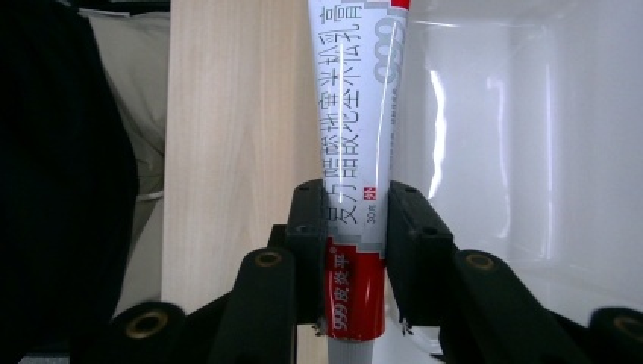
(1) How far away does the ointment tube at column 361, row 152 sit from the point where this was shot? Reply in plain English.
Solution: The ointment tube at column 361, row 152 sits 9.0 cm from the camera.
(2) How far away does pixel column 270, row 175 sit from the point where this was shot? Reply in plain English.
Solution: Pixel column 270, row 175 sits 28.7 cm from the camera.
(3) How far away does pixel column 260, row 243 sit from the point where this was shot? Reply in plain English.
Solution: Pixel column 260, row 243 sits 28.4 cm from the camera.
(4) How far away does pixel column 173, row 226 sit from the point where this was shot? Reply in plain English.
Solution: Pixel column 173, row 226 sits 28.2 cm from the camera.
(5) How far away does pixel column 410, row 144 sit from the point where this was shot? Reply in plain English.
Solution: Pixel column 410, row 144 sits 28.9 cm from the camera.
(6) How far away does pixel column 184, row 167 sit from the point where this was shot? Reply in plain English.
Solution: Pixel column 184, row 167 sits 28.4 cm from the camera.
